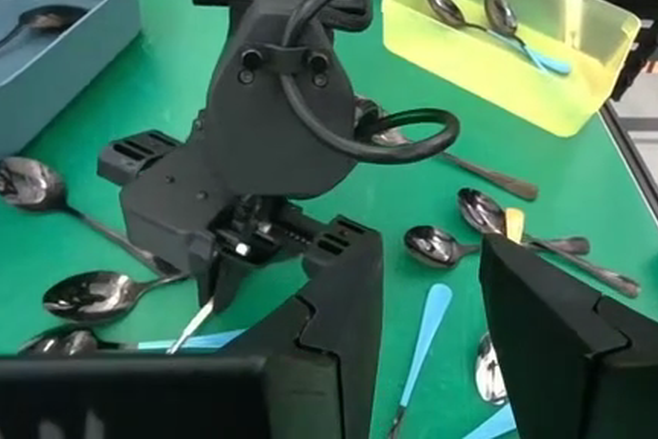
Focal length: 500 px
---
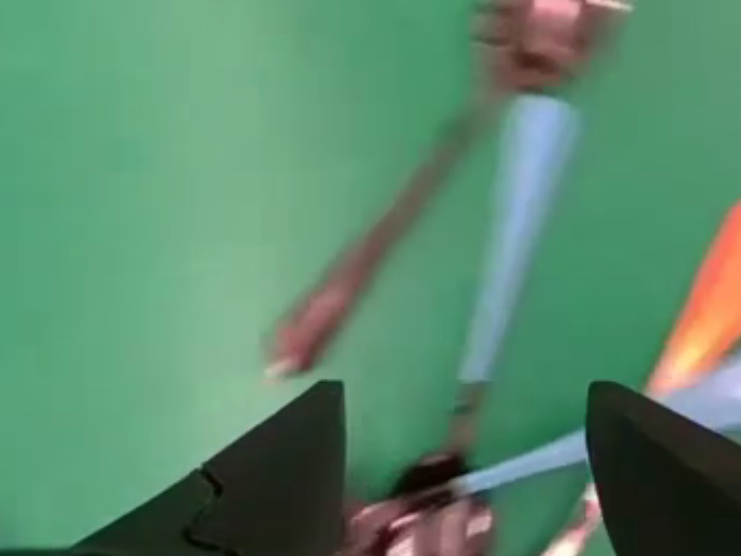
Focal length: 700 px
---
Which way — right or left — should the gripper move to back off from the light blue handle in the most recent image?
Left.
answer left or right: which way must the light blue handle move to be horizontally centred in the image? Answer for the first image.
Left.
